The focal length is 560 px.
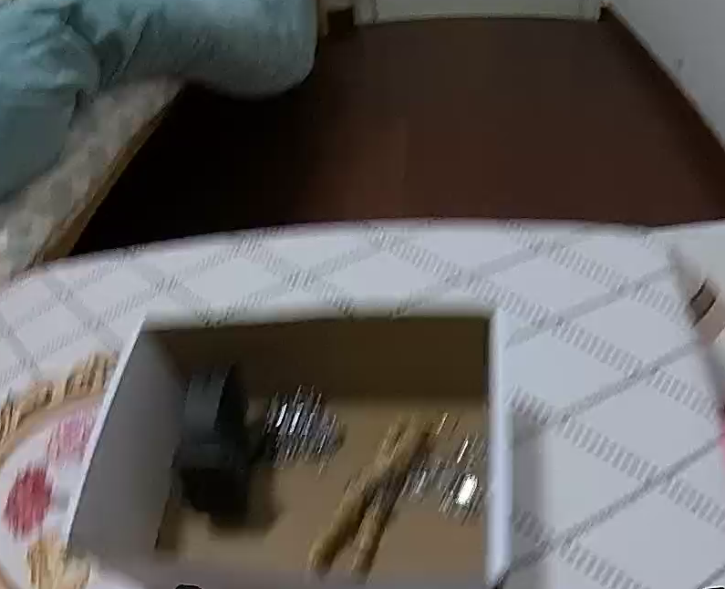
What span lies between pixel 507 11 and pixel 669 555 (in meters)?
2.196

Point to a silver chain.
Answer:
(304, 423)

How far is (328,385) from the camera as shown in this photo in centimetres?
29.0

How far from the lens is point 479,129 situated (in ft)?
4.398

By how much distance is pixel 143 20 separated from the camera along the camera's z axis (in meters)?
0.688

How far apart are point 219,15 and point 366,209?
50.6 cm

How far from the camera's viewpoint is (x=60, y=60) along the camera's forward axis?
57.3cm

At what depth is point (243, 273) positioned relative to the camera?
39.3cm

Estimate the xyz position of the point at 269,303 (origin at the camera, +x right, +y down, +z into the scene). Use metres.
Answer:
(-0.061, 0.004, 0.368)

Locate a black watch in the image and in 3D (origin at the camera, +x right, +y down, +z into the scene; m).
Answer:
[217, 450], at (-0.066, 0.066, 0.238)

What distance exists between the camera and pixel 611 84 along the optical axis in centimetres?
149.2

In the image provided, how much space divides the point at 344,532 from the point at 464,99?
1410 mm

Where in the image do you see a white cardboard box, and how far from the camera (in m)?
[117,441], 0.241 m

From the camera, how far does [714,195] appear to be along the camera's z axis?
1088mm

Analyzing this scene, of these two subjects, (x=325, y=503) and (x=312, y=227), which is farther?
(x=312, y=227)

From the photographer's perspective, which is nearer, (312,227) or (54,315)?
(54,315)

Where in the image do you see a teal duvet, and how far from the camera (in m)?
(25, 77), 0.515 m

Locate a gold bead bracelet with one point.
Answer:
(372,496)

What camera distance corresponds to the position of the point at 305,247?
1.318 ft

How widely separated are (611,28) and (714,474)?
2.102m

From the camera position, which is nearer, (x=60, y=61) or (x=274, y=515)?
(x=274, y=515)

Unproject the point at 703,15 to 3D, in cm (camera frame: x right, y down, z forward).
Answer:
(78.3, -76.2, 109.7)
